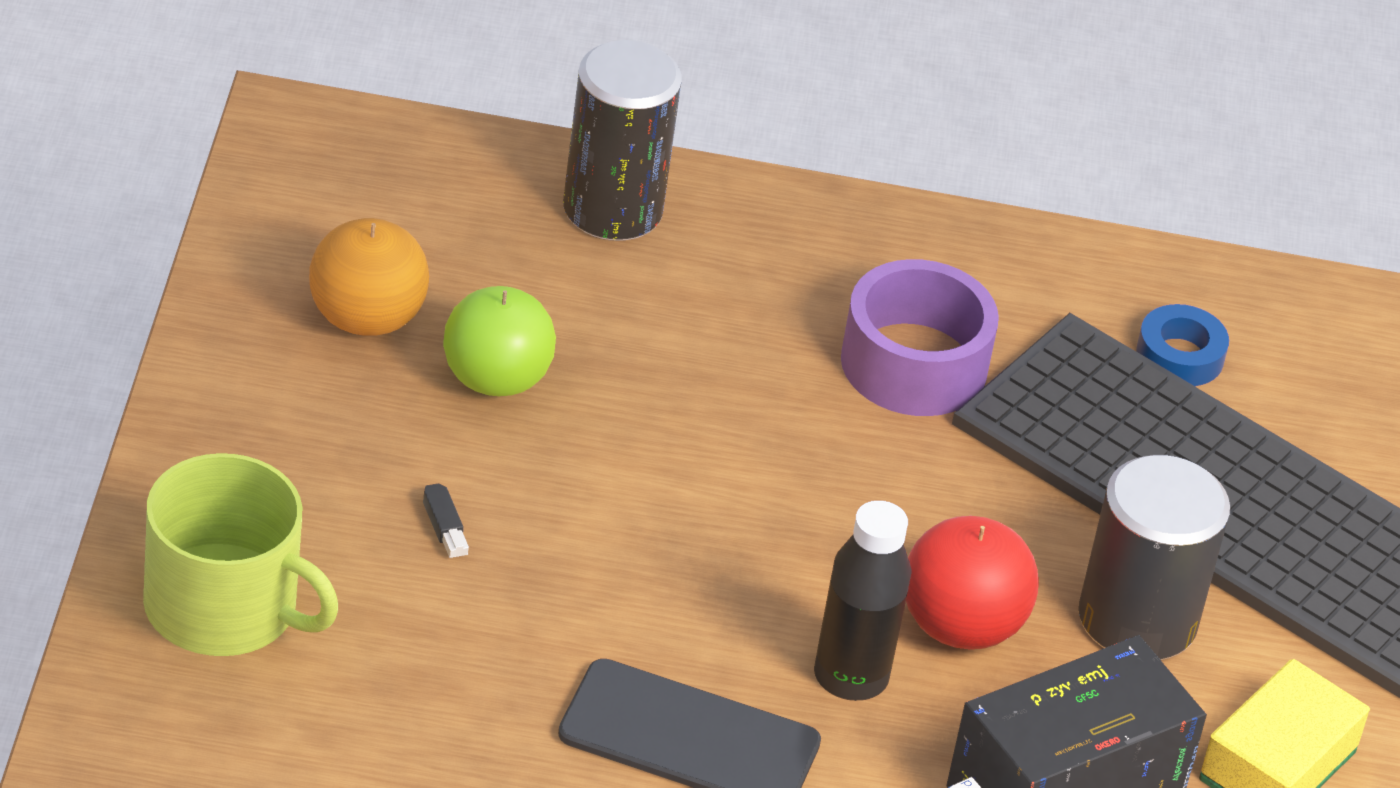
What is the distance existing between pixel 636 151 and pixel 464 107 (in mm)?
1282

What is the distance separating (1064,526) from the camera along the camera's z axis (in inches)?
113.03

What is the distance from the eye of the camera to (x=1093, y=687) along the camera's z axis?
8.768 feet

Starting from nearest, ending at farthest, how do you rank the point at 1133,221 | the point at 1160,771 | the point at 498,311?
1. the point at 1160,771
2. the point at 498,311
3. the point at 1133,221

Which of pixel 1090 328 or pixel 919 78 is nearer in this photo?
pixel 1090 328

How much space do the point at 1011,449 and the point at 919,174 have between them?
1.347 m

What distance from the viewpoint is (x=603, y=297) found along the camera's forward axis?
297.5 centimetres

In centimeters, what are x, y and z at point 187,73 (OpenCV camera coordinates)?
(-46.7, -29.2, 421.4)

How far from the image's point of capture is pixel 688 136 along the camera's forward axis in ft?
13.871

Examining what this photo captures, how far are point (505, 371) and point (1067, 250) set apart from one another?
0.422m

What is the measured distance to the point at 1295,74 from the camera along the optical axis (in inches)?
172.81

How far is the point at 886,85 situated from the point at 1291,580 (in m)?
1.542

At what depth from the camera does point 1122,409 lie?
292.8 centimetres

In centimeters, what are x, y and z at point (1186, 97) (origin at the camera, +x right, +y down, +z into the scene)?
(45.8, -27.9, 434.7)

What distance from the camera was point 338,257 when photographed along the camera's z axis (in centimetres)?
288.2

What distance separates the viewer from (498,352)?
9.363 ft

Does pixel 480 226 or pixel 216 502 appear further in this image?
pixel 480 226

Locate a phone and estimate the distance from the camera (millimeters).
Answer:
[685,731], 2703 millimeters
